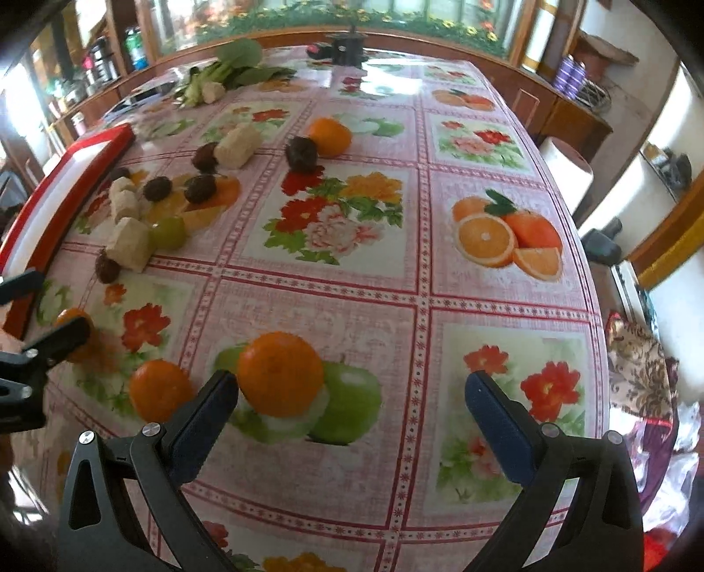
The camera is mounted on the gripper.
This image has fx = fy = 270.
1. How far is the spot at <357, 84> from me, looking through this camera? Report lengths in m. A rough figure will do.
approximately 0.29 metres
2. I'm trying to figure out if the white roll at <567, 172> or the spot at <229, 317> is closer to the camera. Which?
the spot at <229, 317>
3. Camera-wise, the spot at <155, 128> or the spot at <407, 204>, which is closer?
the spot at <407, 204>
